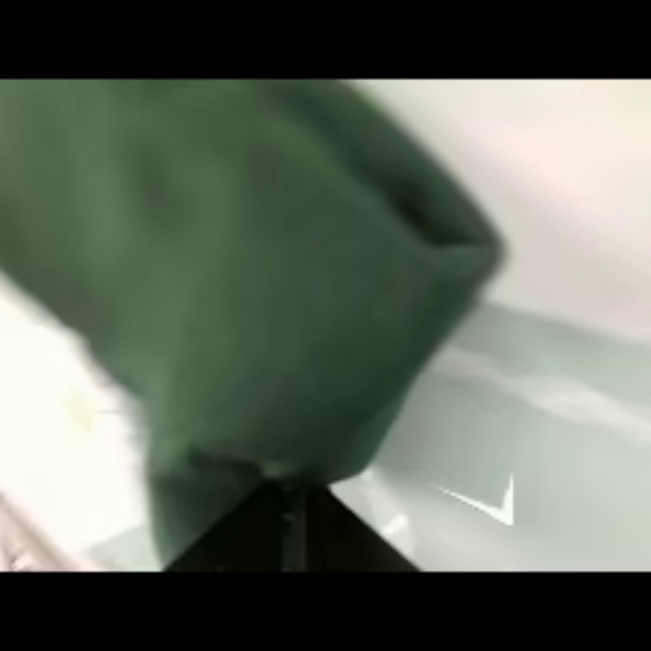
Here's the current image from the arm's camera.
(1) I need the actual distance from pixel <643, 224> to pixel <488, 200>, not the on-screen one.
1) 37 mm
2) 122 mm
3) 67 mm
Solution: 1
(2) Estimate the distance between the camera and pixel <403, 180>.
1) 257 mm
2) 183 mm
Solution: 2
(3) Range to pixel <576, 321>?
1) 94 mm
2) 278 mm
3) 479 mm
4) 162 mm
Solution: 4
(4) What's the depth of pixel <488, 200> in this frame?
1) 84 mm
2) 168 mm
Solution: 2
(5) Could you estimate how far pixel <643, 224> is from the camera?
1) 310 mm
2) 671 mm
3) 66 mm
4) 143 mm
Solution: 4
